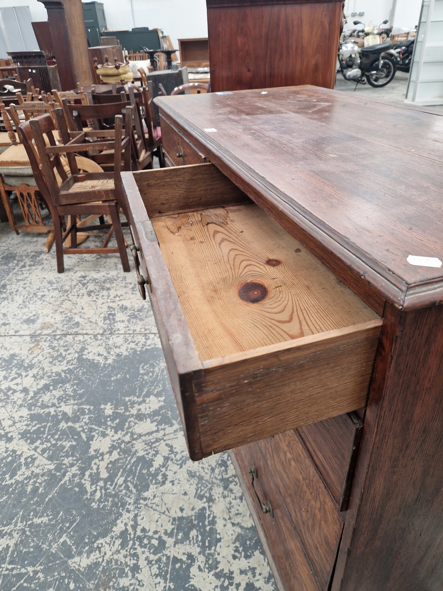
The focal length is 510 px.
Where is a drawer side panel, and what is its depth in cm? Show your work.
Location: (284, 386)
Edges: (199, 419), (376, 347)
Size in the image = sqrt((376 - 199)^2 + (419 - 347)^2) = 191 px
Actual size ≈ 27.7 cm
Distance = focal length * actual size / size in the image = 510 * 27.7 / 191 = 74.0 cm
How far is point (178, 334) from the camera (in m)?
0.696
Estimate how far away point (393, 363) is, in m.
0.725
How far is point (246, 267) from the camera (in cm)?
109.4
